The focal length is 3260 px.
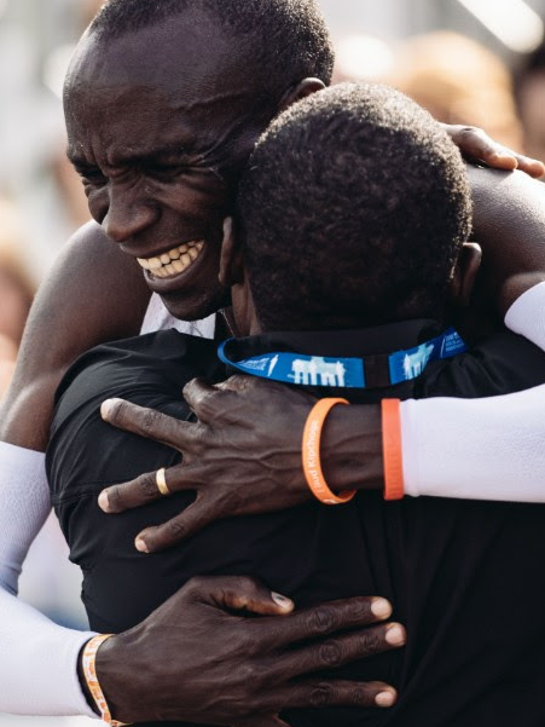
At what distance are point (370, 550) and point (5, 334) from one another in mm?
6370

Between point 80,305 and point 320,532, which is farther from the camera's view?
point 80,305

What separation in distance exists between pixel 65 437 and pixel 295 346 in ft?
1.37

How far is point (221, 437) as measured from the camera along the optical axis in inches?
146

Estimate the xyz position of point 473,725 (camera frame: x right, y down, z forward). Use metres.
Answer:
(0.23, 0.41, 3.73)

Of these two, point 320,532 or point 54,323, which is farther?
point 54,323

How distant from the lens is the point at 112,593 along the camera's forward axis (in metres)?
3.88

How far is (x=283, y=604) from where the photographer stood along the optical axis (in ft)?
12.0

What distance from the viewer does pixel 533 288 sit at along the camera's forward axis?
3861 millimetres

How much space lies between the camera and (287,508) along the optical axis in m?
3.68

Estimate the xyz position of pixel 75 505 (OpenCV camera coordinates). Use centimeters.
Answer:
(-23, 17, 384)

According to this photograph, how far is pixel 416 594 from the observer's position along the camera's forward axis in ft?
11.9

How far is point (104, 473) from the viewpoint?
3.79 metres

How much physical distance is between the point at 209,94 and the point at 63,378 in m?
0.42

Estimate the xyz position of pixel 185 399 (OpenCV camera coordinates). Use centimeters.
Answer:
(-10, 4, 387)

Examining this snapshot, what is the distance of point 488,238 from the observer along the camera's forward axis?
400 cm

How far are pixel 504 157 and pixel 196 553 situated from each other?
0.80 metres

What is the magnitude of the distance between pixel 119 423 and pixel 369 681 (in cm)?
42

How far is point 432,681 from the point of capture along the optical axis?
12.1ft

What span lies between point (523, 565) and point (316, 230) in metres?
0.48

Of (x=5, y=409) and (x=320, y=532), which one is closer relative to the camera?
(x=320, y=532)
